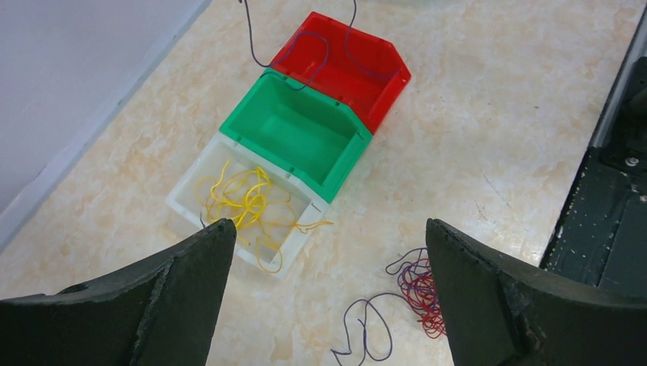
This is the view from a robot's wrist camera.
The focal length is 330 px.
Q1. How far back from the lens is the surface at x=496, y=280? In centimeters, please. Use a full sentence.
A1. The surface at x=496, y=280 sits 8.5cm from the camera.

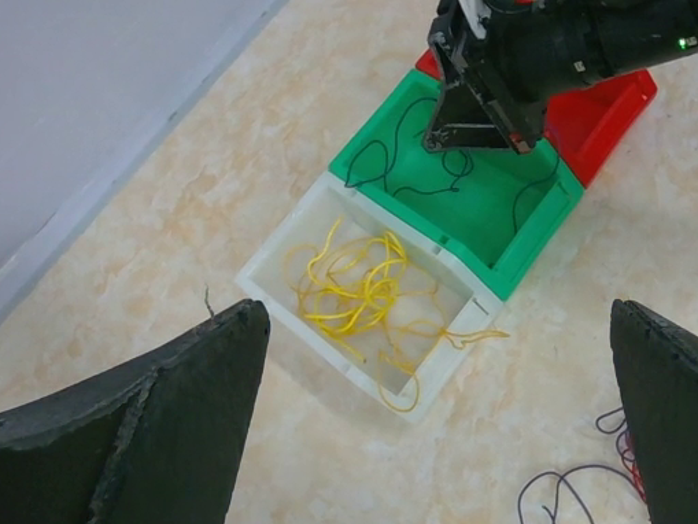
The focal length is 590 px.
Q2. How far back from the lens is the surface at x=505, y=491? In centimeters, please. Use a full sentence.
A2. The surface at x=505, y=491 sits 45.3cm from the camera.

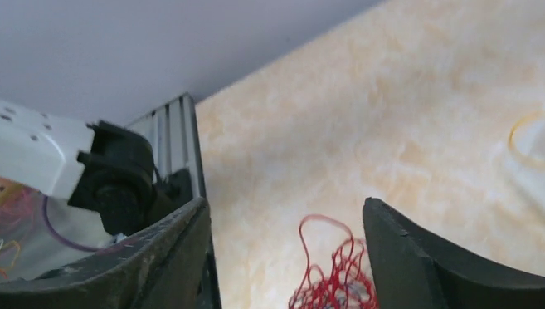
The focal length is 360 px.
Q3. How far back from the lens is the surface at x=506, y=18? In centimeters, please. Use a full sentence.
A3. The surface at x=506, y=18 sits 44.0cm from the camera.

